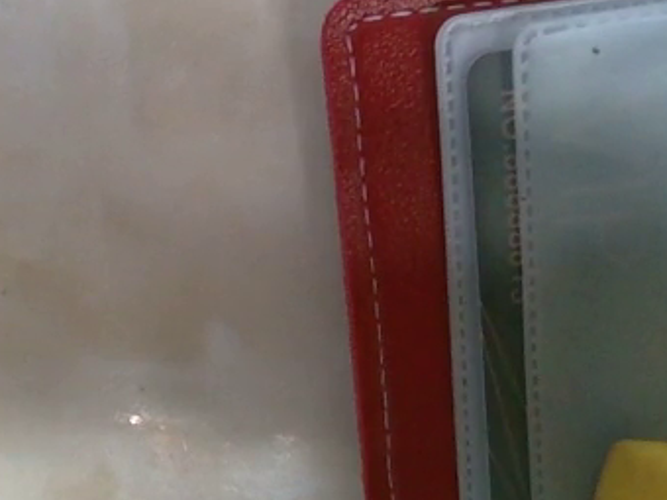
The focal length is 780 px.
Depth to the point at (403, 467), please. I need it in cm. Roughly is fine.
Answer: 11 cm
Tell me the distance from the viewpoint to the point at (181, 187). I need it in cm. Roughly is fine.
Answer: 10 cm
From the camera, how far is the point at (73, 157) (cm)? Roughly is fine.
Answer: 10 cm
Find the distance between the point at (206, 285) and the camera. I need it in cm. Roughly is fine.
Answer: 10 cm
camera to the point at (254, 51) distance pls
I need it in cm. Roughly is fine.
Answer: 10 cm
